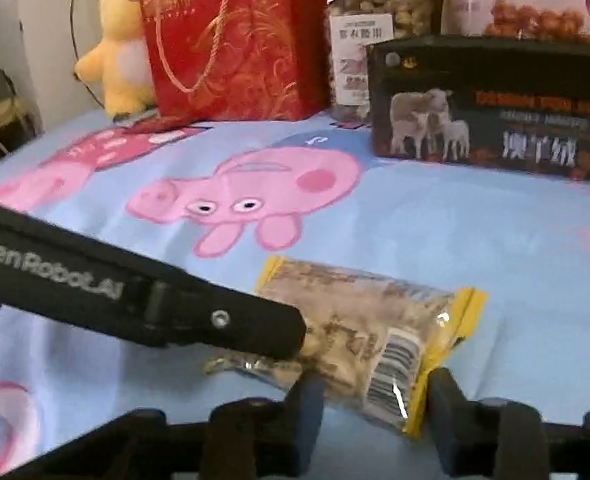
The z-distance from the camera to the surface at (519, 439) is 2.8 in.
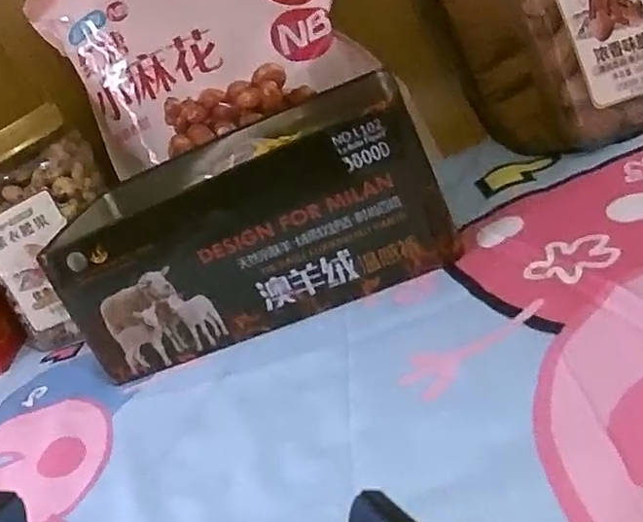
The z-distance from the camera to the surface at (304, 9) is 18.1 in.
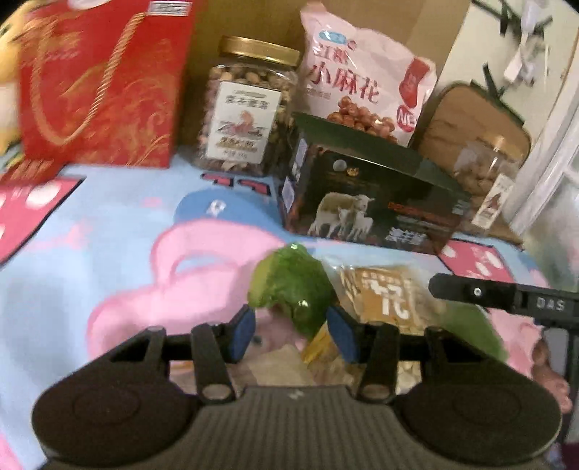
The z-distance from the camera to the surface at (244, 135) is 10.3 in.
